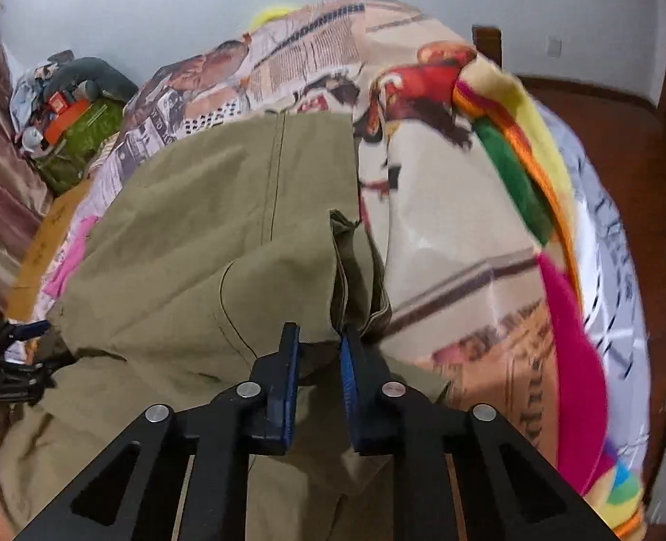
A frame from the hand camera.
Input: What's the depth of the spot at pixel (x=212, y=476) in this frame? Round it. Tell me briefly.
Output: 5 cm, roughly.
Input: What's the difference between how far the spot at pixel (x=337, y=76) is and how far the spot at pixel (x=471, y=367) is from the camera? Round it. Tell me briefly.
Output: by 18 cm
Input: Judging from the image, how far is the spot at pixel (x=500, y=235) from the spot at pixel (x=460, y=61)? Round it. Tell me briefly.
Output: 18 cm or so.
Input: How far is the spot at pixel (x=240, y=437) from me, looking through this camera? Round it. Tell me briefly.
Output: Estimated at 6 cm.
